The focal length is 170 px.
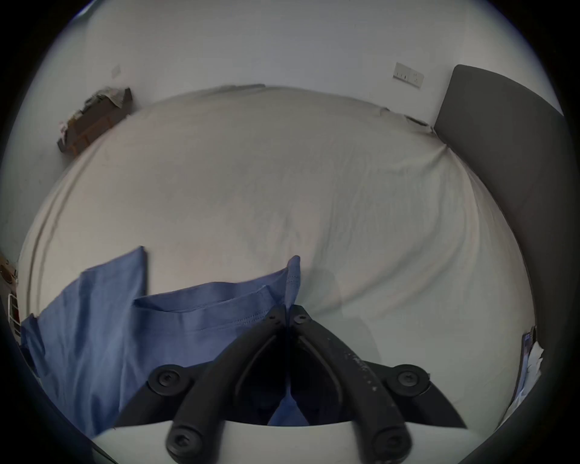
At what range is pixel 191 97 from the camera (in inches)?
24.40

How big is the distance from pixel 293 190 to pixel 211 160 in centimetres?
14.4

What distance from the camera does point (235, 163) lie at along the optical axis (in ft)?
0.764

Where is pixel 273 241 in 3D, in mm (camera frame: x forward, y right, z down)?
(161, -16, 8)

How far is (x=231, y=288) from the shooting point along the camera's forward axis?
0.133 meters

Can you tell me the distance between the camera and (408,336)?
11.1cm

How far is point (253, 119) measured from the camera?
35.7cm

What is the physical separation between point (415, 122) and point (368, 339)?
1171 millimetres

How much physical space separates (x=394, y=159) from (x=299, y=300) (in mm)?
349

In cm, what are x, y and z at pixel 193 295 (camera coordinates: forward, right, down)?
(12.7, -8.4, 5.5)

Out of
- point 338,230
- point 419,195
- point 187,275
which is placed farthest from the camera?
point 419,195

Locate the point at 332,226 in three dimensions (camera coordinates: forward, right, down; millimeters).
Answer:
(177, 45, -6)

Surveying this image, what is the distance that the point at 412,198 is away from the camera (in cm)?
22.5

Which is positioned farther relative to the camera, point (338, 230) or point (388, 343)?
point (338, 230)

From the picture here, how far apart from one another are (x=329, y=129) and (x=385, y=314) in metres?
0.386

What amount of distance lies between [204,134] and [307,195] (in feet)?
0.920

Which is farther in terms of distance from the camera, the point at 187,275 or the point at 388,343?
the point at 187,275

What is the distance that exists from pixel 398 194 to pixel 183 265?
0.294 metres

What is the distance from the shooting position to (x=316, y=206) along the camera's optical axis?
7.59 inches

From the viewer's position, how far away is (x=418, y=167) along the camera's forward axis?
30.1 cm

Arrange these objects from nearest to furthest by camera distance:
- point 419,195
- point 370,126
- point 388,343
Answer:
point 388,343 < point 419,195 < point 370,126

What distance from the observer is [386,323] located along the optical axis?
12.0 cm

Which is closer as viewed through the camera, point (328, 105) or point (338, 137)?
point (338, 137)
